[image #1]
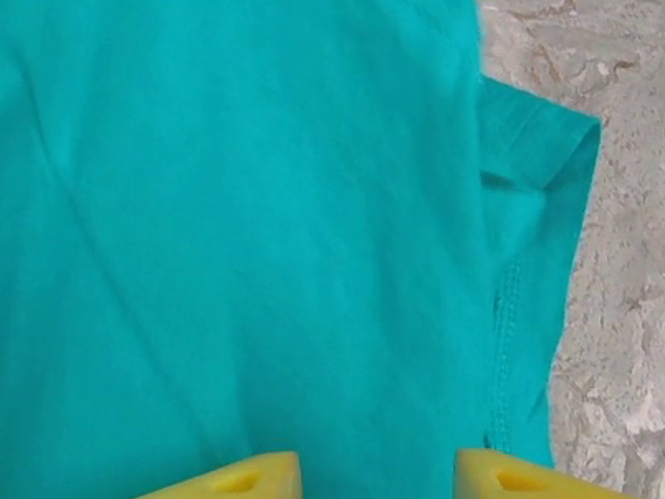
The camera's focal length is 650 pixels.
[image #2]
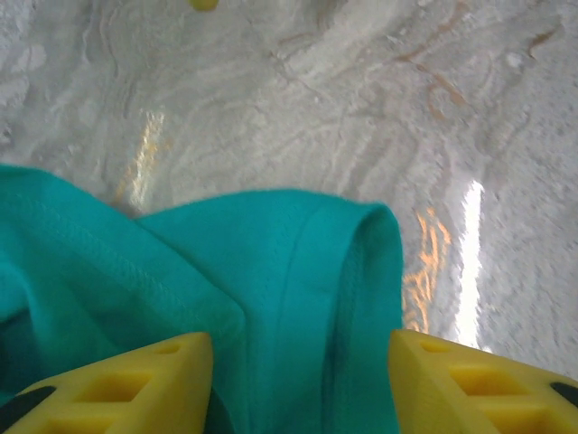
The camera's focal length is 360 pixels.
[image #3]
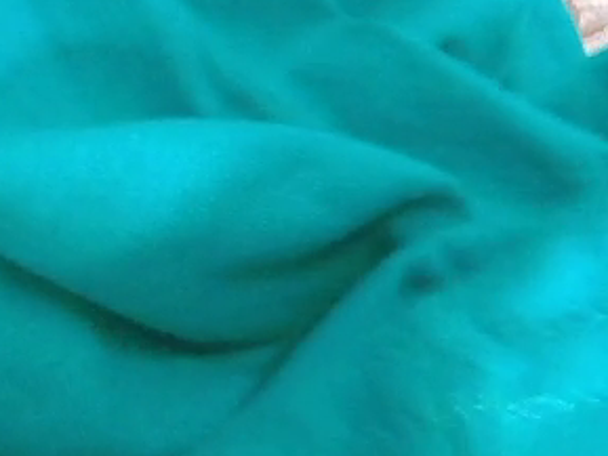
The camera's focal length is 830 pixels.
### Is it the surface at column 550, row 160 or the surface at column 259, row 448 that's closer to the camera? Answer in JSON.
{"value": "surface at column 259, row 448"}

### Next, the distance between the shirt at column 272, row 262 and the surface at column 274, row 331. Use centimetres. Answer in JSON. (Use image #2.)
{"value_cm": 2.0}

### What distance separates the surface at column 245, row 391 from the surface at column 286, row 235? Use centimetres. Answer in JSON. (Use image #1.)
{"value_cm": 3.7}

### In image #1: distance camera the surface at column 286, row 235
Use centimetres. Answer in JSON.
{"value_cm": 15.4}

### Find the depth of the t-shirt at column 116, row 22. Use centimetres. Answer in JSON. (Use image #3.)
{"value_cm": 9.9}

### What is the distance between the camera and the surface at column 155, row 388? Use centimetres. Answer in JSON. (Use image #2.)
{"value_cm": 6.3}

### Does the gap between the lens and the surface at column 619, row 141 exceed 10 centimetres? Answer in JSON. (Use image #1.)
{"value": true}

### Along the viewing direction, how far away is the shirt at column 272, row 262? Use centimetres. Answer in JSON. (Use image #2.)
{"value_cm": 11.0}

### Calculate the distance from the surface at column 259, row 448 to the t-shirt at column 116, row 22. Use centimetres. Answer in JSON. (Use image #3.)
{"value_cm": 5.3}

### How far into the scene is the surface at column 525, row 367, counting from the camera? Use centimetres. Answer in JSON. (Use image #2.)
{"value_cm": 6.8}

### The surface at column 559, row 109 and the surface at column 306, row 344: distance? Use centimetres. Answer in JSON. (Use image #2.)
{"value_cm": 12.3}

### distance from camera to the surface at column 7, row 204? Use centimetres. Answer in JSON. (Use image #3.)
{"value_cm": 8.1}

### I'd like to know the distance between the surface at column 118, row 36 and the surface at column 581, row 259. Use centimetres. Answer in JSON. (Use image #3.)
{"value_cm": 6.0}

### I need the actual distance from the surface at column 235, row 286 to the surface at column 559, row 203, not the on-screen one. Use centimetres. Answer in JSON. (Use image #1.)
{"value_cm": 10.3}

